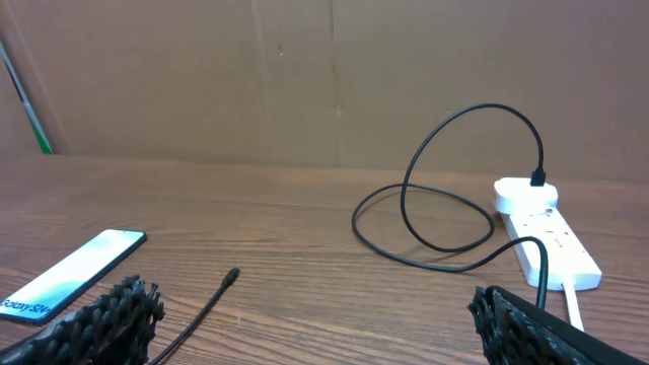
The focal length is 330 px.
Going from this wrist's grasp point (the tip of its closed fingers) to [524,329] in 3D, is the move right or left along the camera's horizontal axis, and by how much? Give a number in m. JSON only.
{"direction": "right", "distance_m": 0.047}

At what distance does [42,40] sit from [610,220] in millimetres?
1162

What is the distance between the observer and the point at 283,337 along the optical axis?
0.303 m

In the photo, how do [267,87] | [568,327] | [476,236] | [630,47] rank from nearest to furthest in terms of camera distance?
[568,327]
[476,236]
[630,47]
[267,87]

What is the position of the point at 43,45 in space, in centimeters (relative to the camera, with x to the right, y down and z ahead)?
(-66.3, -32.3, 77.7)

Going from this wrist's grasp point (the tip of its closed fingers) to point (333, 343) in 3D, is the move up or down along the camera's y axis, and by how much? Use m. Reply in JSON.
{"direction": "down", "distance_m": 0.111}

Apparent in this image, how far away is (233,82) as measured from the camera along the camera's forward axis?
64.7 cm

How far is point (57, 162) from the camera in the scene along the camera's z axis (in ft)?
2.670

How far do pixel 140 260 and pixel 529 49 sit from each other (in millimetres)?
628

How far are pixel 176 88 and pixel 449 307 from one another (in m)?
0.659

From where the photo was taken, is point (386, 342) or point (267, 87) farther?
point (267, 87)

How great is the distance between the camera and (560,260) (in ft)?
1.100

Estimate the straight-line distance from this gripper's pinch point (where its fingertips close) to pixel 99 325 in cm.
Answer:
5.4

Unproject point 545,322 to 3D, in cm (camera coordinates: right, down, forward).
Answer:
(4.8, 3.1, 7.0)

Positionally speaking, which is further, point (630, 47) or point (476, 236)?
point (630, 47)

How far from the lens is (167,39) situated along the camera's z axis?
25.84 inches

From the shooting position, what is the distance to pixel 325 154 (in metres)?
0.654

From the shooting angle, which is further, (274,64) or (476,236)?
(274,64)

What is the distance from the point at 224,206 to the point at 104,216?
19.9cm

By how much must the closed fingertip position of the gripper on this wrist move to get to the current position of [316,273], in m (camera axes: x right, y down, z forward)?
(-0.005, 0.072, 0.284)

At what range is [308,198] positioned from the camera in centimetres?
54.7

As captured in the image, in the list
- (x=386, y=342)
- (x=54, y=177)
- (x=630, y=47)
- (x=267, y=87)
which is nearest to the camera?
(x=386, y=342)

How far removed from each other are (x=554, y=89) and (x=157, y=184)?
71.2 centimetres

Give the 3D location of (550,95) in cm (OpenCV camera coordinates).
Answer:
(35.6, -13.2, 50.7)

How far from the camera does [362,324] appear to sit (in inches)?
12.19

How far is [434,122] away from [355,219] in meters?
0.236

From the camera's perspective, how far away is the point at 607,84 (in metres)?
0.481
